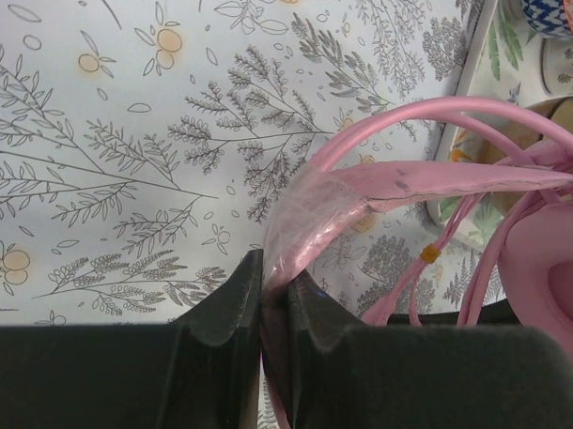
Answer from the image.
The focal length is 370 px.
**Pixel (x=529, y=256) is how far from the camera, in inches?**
About 6.5 inches.

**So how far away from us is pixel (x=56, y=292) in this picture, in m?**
I'd estimate 0.177 meters.

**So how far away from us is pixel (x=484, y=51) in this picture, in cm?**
Roughly 36.2 centimeters from the viewpoint.

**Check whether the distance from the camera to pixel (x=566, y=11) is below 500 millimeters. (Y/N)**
Y

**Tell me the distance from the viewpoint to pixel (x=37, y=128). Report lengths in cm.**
Approximately 16.2 centimeters.

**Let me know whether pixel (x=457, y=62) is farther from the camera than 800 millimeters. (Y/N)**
N

